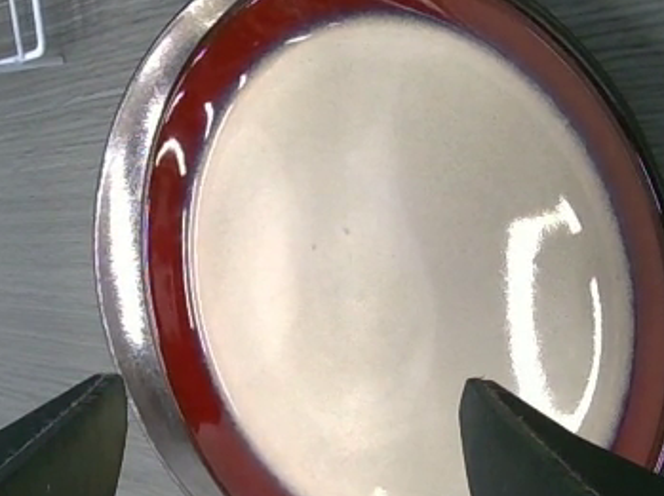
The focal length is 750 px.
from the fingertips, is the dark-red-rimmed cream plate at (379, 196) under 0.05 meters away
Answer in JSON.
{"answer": false}

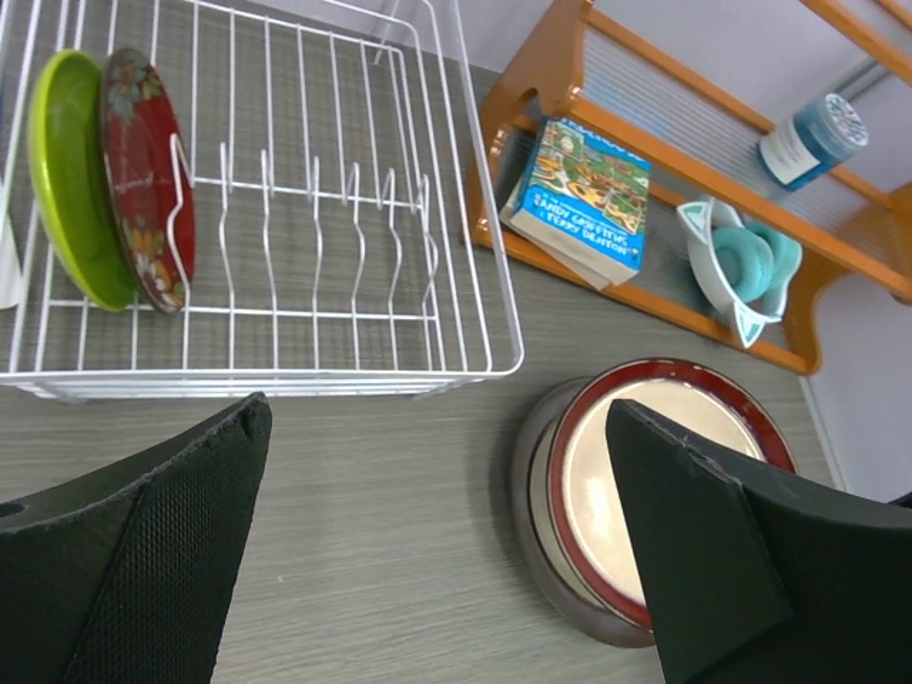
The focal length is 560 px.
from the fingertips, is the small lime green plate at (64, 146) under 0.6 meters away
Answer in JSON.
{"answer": true}

